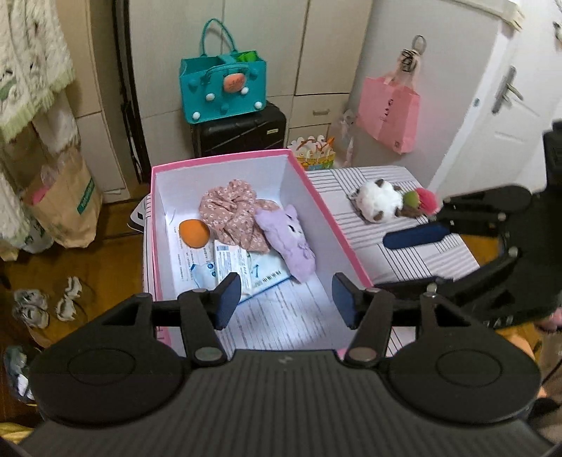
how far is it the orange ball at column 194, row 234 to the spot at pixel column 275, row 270 120 mm
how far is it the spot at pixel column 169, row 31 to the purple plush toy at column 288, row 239 833 mm
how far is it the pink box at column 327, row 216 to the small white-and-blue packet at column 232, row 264 127 mm
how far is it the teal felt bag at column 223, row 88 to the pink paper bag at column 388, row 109 654 mm
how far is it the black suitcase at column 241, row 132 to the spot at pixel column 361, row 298 859 mm
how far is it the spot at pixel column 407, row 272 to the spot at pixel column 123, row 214 1268 mm
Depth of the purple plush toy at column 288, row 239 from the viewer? 331 mm
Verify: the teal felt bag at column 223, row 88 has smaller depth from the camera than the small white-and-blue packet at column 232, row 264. No
